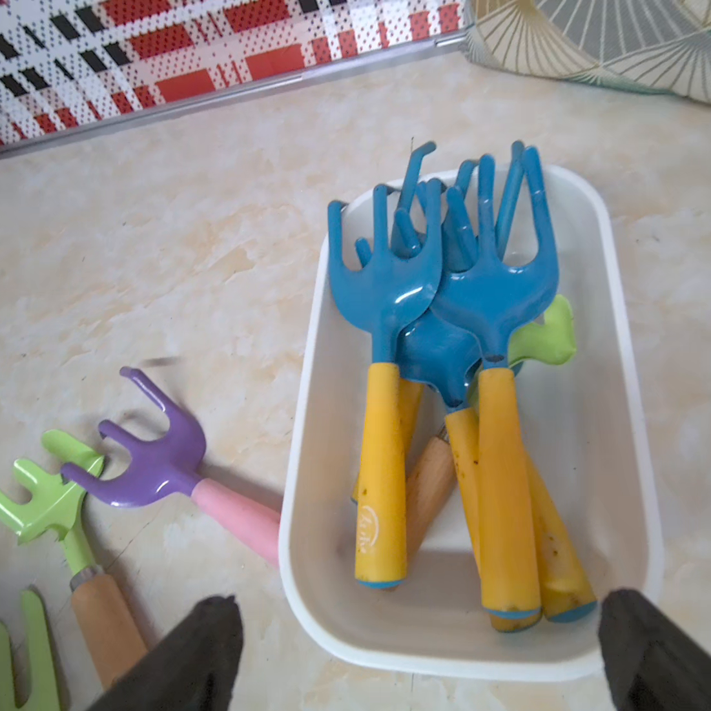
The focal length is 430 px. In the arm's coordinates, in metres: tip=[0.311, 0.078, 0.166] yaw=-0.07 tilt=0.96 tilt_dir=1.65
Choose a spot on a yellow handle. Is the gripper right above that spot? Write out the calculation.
Yellow handle: at (383, 485)
Going straight down, the gripper lands at: (471, 627)
Error right in the picture ≈ -0.036 m
Error up in the picture ≈ 0.057 m
Picture right, in the arm's axes = (cos(yaw), sin(yaw)) = (cos(-0.07), sin(-0.07)) = (0.998, -0.070)
Picture up, in the arm's axes = (-sin(yaw), cos(yaw)) = (0.070, 0.998)
Move = error right × picture right + error up × picture up = -0.036 × (0.998, -0.070) + 0.057 × (0.070, 0.998) = (-0.032, 0.059) m
Goal = tip + move = (0.311, 0.078) + (-0.032, 0.059) = (0.279, 0.137) m
Length of the move = √((-0.032)² + 0.059²) = 0.067 m
Lined up (within 0.02 m)? 0.067 ≥ 0.02, so no
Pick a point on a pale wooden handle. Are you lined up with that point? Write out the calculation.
Pale wooden handle: at (103, 615)
Going straight down, the gripper lands at: (471, 627)
Error right in the picture ≈ -0.214 m
Error up in the picture ≈ 0.004 m
Picture right, in the arm's axes = (cos(yaw), sin(yaw)) = (cos(-0.07), sin(-0.07)) = (0.998, -0.070)
Picture up, in the arm's axes = (-sin(yaw), cos(yaw)) = (0.070, 0.998)
Move = error right × picture right + error up × picture up = -0.214 × (0.998, -0.070) + 0.004 × (0.070, 0.998) = (-0.213, 0.019) m
Goal = tip + move = (0.311, 0.078) + (-0.213, 0.019) = (0.098, 0.097) m
Length of the move = √((-0.213)² + 0.019²) = 0.214 m
Lined up (within 0.02 m)? 0.214 ≥ 0.02, so no
